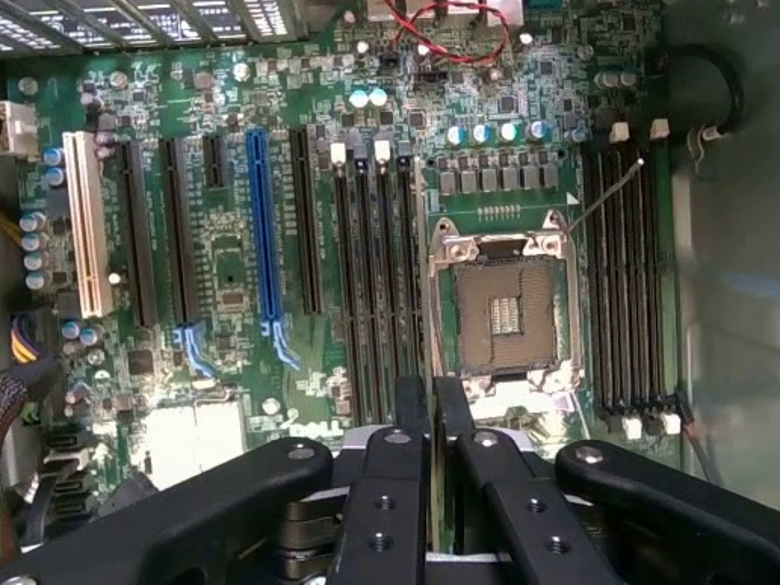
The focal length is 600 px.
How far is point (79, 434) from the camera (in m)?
0.29
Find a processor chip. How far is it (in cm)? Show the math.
Position in the image: (505, 298)
Opposite edges: (503, 263), (511, 371)
Size in the image = √((511 - 503)² + (371 - 263)²) = 108 px
Real size ≈ 5.6 cm
Depth = focal length · real size / size in the image = 600 · 5.6 / 108 = 31.1 cm
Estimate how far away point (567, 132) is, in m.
0.30
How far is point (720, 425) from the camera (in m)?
0.28
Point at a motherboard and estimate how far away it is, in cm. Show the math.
Position in the image: (277, 230)
Opposite edges: (24, 258), (668, 218)
Size in the image = √((668 - 24)² + (258 - 218)²) = 645 px
Real size ≈ 32.0 cm
Depth = focal length · real size / size in the image = 600 · 32.0 / 645 = 29.8 cm
